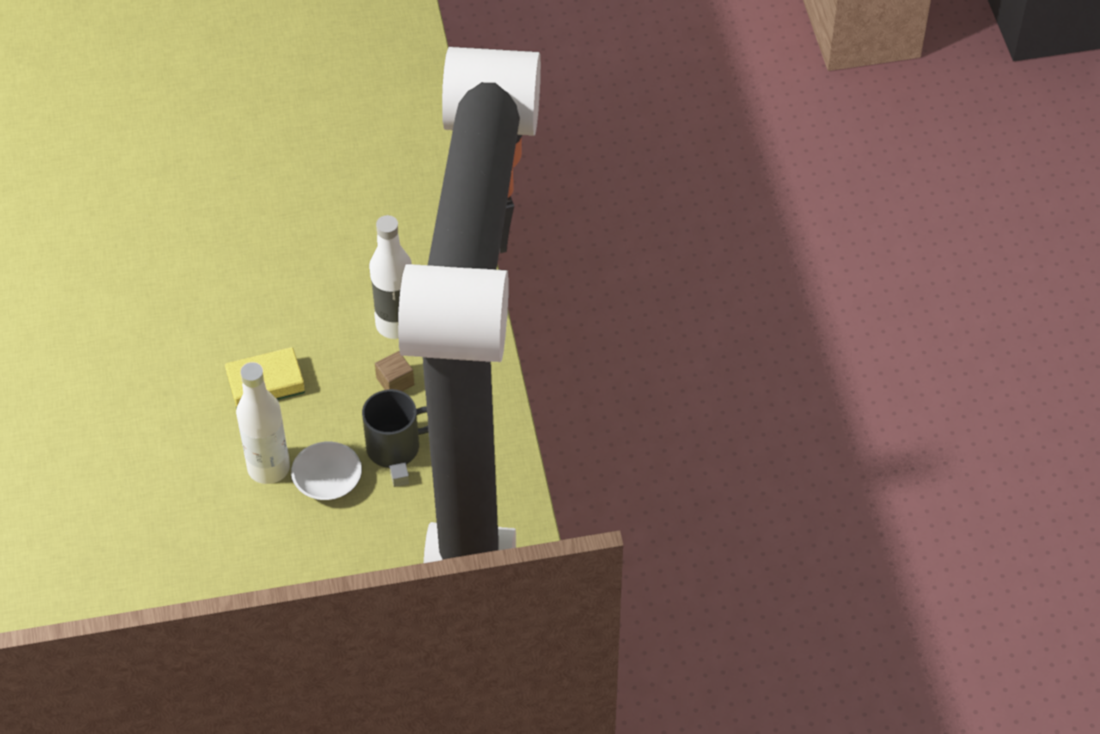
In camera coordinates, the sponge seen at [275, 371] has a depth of 3.43 m.
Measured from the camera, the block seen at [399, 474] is 3.34 m away.
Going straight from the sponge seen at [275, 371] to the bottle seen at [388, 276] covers 0.22 m.
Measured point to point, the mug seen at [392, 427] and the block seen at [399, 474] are 0.10 m apart.
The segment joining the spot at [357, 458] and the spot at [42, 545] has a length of 0.45 m.
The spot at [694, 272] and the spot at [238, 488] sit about 1.32 m from each other.
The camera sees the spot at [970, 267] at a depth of 4.42 m.
